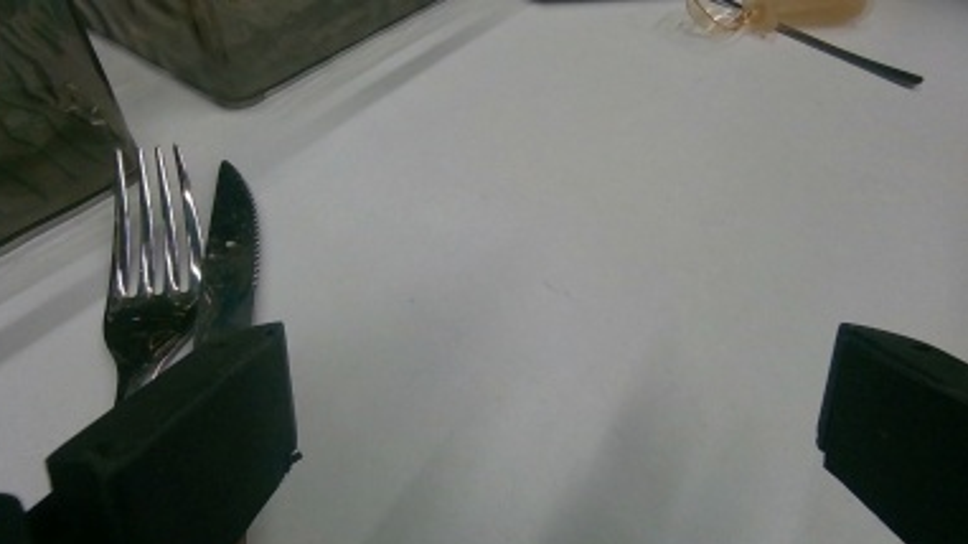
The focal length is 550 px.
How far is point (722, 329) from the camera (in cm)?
17.3
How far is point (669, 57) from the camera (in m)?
0.270
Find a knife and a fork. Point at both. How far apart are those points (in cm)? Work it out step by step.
Knife: pixel (229, 263), depth ≈ 15.8 cm
Fork: pixel (148, 324), depth ≈ 14.4 cm
Difference across the image ≈ 2.2 cm
Depth difference = 15.8 - 14.4 = 1.4 cm
Distance = √(difference across the image² + depth difference²) = √(2.2² + 1.4²) = 2.6 cm
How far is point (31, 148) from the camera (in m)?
0.151
